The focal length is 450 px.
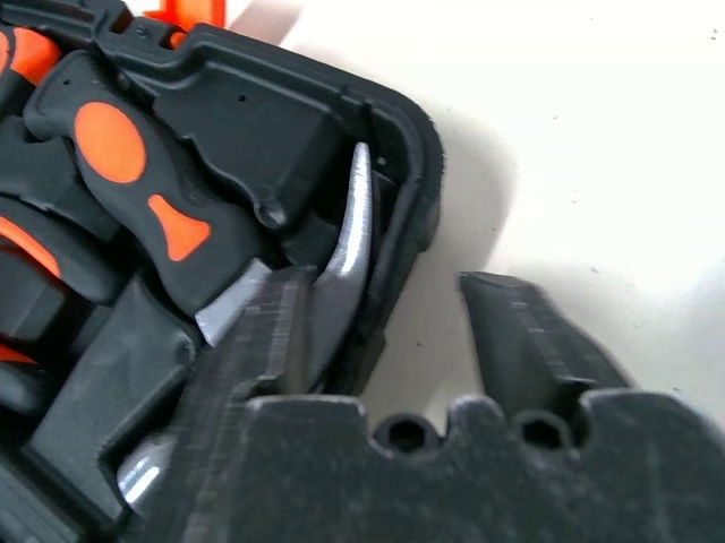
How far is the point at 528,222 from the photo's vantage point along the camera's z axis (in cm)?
12.5

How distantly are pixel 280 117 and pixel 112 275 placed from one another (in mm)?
65

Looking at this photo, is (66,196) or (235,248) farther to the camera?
(66,196)

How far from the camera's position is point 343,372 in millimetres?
102

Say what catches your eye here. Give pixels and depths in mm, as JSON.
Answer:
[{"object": "hammer", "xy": [346, 244], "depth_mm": 109}, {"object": "wall", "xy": [414, 192], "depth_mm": 108}]

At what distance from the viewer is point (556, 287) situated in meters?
0.120

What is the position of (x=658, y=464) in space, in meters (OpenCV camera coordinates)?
(0.037, 0.024, 0.055)

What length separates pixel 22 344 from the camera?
0.128m

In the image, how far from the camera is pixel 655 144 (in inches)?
4.77

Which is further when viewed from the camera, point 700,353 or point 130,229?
point 130,229

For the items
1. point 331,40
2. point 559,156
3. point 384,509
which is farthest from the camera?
point 331,40

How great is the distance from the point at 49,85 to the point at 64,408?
10.8 centimetres

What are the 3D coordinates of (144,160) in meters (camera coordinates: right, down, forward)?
(-0.063, -0.032, 0.132)

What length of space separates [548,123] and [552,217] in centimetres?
2.8

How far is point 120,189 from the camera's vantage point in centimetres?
13.1

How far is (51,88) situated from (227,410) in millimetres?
143

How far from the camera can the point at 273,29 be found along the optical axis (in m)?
0.164

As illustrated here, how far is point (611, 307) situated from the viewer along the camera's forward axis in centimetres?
11.6
